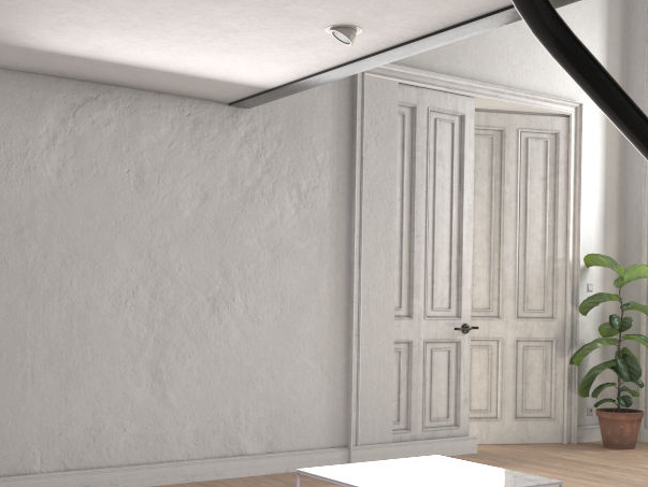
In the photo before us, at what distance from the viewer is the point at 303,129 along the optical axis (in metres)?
6.68

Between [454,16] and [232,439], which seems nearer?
[454,16]

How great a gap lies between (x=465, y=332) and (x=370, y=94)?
1991 millimetres

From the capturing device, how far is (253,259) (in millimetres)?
6416

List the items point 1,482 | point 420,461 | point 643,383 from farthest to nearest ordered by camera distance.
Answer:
point 643,383, point 1,482, point 420,461

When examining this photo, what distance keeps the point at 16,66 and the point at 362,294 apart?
2792 millimetres

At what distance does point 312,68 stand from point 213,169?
48.2 inches

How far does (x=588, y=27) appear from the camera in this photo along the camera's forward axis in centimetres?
836

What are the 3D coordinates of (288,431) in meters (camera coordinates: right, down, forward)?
(-0.24, 1.29, 6.50)

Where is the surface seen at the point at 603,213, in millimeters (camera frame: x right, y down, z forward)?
(2471, -266, 8381)

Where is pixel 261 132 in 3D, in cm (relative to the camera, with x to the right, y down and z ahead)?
(-42, -74, 650)

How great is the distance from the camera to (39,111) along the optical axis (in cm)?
568

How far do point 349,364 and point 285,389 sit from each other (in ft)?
1.80

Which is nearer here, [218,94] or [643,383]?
[218,94]

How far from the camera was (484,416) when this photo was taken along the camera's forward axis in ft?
26.0

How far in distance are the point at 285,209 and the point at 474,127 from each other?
1.91m

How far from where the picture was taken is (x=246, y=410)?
633 cm

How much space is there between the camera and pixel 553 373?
8.04 meters

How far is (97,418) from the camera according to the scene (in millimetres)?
5768

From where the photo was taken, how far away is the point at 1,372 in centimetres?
548

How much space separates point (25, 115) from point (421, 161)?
9.74 feet

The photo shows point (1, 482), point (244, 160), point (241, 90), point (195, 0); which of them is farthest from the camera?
point (244, 160)

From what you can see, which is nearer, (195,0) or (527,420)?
(195,0)
